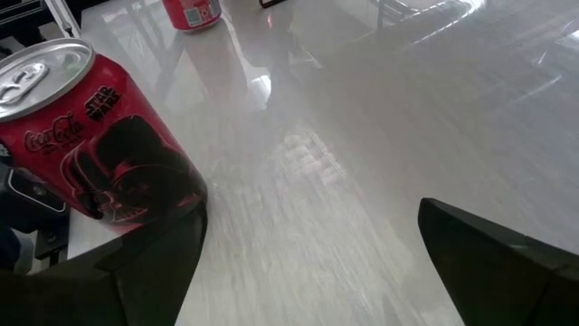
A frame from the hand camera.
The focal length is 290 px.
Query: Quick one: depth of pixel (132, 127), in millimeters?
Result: 134 millimeters
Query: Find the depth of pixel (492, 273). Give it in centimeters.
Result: 7.5 centimeters
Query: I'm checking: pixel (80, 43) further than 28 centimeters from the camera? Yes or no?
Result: no
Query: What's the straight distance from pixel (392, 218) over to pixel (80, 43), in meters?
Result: 0.189 meters
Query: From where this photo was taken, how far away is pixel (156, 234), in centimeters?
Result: 7.2 centimeters
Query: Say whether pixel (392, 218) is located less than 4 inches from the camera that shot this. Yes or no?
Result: no
